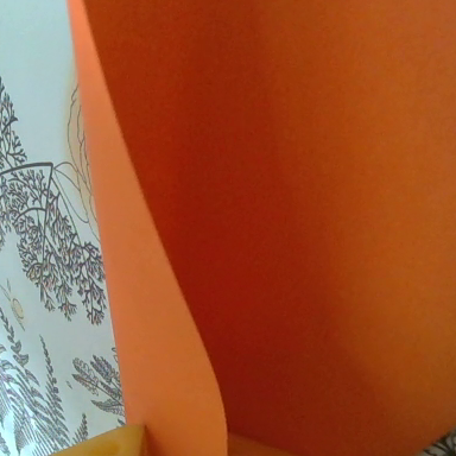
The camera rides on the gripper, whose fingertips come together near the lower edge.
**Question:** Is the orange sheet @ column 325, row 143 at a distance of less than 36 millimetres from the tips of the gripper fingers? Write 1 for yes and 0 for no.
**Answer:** 0

